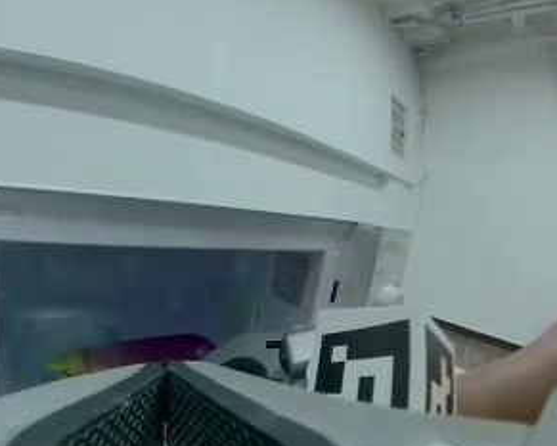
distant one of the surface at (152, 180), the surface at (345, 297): The surface at (152, 180)
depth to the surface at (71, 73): 2.9 feet
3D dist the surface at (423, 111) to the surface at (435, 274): 6.0 feet
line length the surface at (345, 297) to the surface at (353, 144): 7.0 feet
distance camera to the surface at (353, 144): 7.5 feet
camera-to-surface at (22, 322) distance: 0.9 feet
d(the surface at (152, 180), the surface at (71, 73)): 2.0 feet
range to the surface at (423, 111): 11.4 feet
